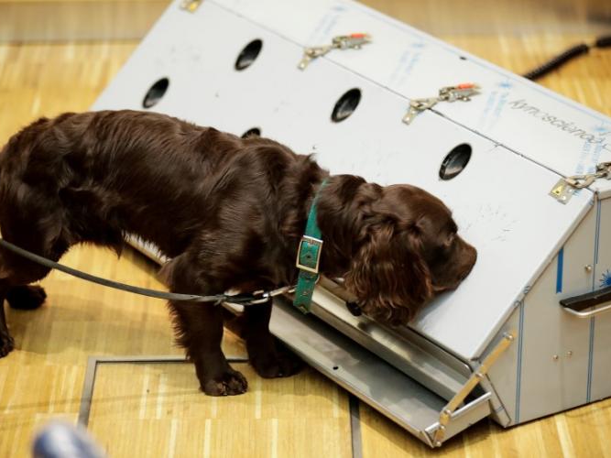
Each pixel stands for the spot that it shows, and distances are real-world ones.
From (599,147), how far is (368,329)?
2.97 feet

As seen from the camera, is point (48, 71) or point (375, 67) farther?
point (48, 71)

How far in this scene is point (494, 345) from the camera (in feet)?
9.41

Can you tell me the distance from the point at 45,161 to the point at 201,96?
3.07ft

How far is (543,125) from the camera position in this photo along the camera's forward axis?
3.19 metres

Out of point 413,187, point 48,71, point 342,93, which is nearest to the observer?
point 413,187

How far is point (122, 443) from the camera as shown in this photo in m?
3.01

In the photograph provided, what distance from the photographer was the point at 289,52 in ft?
12.5

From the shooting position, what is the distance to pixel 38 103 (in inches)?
194

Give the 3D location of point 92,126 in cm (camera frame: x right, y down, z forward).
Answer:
(-66, -32, 312)

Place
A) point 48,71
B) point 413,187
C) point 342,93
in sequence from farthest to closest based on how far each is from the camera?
point 48,71, point 342,93, point 413,187

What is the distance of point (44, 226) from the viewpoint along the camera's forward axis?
3.14 m

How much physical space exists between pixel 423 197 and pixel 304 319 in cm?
79

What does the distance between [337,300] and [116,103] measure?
137 cm

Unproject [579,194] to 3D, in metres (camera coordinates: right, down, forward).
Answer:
(0.78, -0.10, 2.87)

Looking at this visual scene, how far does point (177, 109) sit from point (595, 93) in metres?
2.20

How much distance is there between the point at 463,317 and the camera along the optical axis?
289 cm

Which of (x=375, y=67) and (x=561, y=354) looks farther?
(x=375, y=67)

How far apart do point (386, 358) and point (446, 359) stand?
271mm

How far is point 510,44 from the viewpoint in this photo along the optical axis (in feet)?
17.9

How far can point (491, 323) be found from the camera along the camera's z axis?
9.28 feet

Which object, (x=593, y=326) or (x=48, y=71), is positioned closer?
(x=593, y=326)

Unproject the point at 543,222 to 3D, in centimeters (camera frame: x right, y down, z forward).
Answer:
(69, -2, 290)
